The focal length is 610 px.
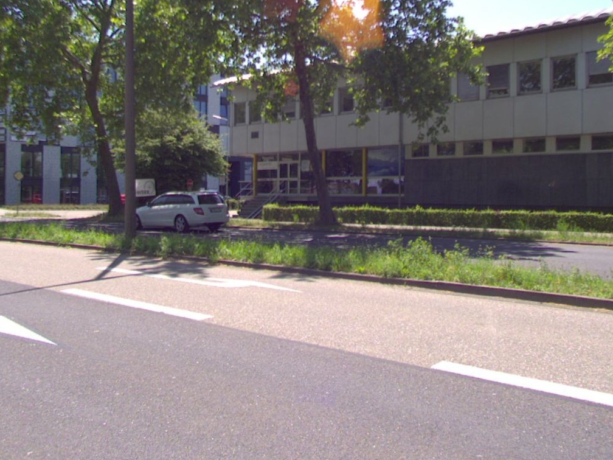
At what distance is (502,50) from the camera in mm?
28075

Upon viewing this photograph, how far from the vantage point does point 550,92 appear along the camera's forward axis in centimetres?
2674

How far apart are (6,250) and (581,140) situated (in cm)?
2289

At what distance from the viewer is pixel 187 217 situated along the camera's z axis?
21531mm

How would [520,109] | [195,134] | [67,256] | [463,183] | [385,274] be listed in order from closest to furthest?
[385,274] → [67,256] → [520,109] → [463,183] → [195,134]

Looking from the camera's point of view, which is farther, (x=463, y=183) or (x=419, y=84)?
(x=463, y=183)

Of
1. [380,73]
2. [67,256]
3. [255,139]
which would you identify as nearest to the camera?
[67,256]

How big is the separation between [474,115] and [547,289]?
2219 cm

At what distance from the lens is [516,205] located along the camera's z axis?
28501 mm

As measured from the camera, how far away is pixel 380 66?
62.4ft

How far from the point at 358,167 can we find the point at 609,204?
15.7 metres

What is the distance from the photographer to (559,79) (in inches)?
1172

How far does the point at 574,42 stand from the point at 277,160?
19202mm

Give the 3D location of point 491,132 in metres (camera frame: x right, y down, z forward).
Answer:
(8.71, -4.46, 28.56)

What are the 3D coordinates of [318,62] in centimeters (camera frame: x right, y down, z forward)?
(44, -574, 2109)

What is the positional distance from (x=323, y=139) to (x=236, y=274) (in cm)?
2520

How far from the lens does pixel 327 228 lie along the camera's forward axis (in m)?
22.2

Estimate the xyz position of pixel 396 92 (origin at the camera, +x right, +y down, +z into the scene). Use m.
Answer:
(3.00, -4.44, 19.97)

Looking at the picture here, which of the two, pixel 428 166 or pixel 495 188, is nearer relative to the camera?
pixel 495 188

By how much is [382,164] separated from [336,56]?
46.5 ft

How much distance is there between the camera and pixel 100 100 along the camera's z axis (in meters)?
35.1

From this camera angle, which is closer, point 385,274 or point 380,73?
point 385,274

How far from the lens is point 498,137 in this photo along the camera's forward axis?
93.1 ft
